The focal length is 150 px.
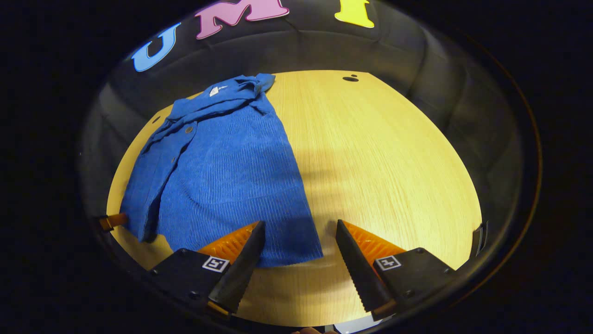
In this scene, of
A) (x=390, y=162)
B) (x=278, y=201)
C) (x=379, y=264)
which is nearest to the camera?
(x=379, y=264)

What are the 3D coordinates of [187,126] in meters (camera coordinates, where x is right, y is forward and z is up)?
(-0.267, 0.271, 0.122)

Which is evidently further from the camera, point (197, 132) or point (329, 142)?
point (197, 132)

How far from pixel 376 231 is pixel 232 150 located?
0.747 feet

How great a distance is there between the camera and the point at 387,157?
7.30 inches

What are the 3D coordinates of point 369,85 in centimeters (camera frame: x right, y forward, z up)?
(23.2, 36.0, 31.0)

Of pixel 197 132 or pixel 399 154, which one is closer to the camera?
pixel 399 154

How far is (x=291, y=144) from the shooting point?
21.6cm

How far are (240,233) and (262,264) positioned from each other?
0.148ft

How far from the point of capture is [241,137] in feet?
0.742

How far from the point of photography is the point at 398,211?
0.138 m

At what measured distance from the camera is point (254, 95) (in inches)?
11.13

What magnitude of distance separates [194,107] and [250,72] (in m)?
0.320

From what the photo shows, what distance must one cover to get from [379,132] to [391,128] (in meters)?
0.038

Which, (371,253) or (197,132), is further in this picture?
(197,132)

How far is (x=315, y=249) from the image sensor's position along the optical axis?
0.408 ft

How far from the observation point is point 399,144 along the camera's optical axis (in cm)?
20.0

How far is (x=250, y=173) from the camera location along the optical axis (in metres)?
0.182

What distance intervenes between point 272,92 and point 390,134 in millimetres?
321

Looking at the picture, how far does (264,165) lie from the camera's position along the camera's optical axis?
0.187 metres

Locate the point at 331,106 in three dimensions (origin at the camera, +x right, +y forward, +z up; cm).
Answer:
(7.0, 27.6, 15.1)

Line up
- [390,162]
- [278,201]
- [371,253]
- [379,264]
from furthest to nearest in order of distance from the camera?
[390,162] → [278,201] → [371,253] → [379,264]

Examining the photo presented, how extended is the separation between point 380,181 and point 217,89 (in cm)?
61.2
